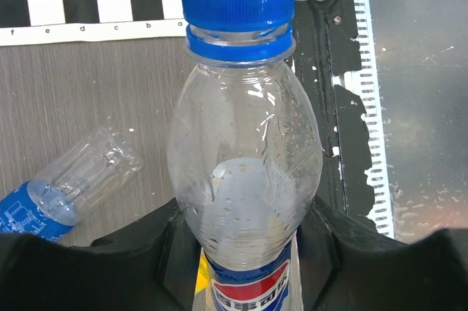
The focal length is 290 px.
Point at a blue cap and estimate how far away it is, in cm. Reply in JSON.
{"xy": [222, 12], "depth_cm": 6.6}
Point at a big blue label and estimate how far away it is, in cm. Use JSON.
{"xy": [251, 290], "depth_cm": 11.9}
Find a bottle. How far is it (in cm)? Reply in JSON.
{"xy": [56, 199], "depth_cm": 27.8}
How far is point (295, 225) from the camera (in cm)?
10.4
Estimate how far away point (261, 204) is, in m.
0.09
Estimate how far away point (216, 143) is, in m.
0.08
